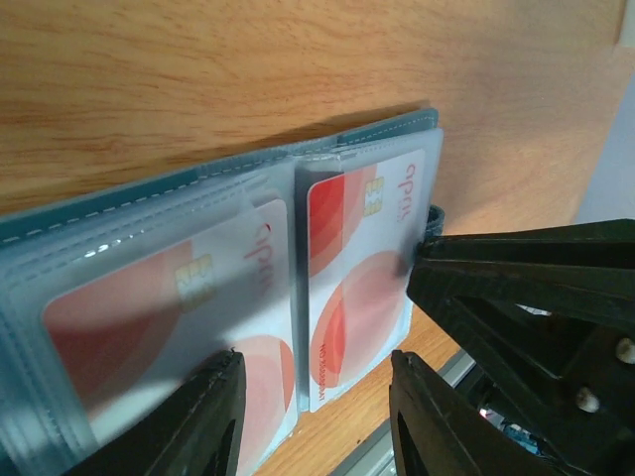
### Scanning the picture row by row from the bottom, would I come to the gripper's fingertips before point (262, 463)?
no

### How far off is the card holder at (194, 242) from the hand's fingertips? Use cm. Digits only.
4.4

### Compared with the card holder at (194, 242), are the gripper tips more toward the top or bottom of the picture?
bottom

